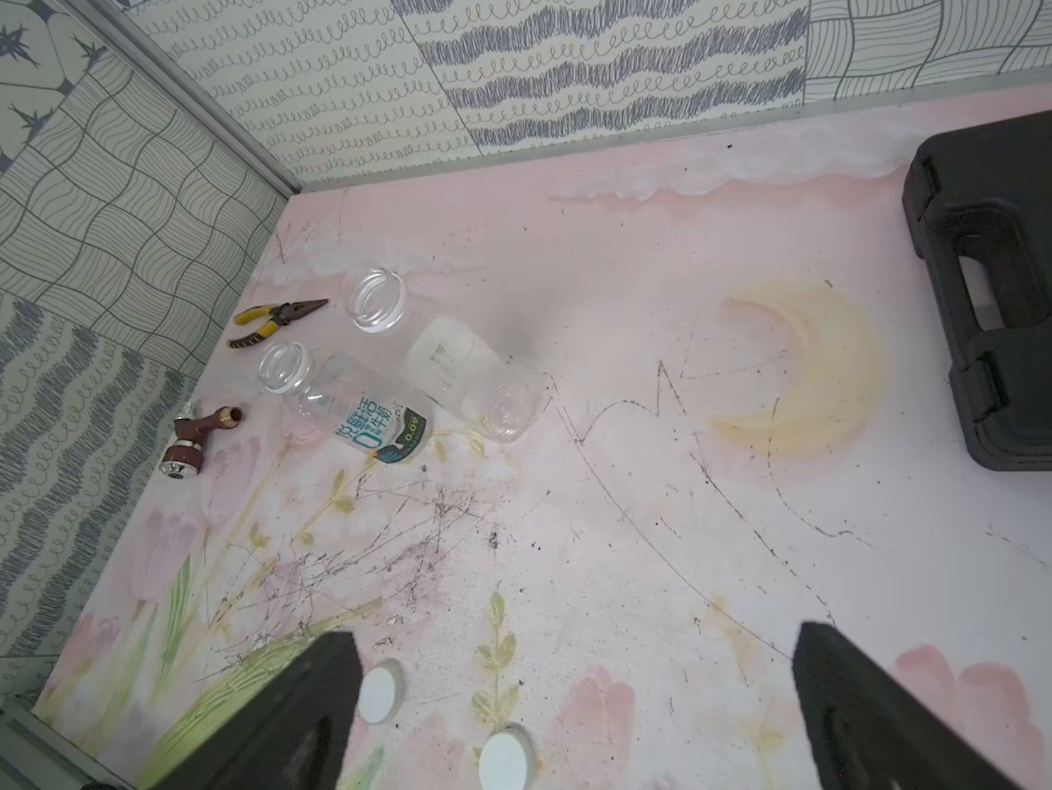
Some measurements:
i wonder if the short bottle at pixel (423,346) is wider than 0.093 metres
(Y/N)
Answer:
N.
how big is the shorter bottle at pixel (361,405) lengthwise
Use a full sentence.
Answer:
The length of the shorter bottle at pixel (361,405) is about 0.157 metres.
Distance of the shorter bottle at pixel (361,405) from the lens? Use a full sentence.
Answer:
The z-distance from the camera to the shorter bottle at pixel (361,405) is 0.410 metres.
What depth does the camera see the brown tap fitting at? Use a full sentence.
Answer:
In this image, the depth of the brown tap fitting is roughly 0.577 metres.
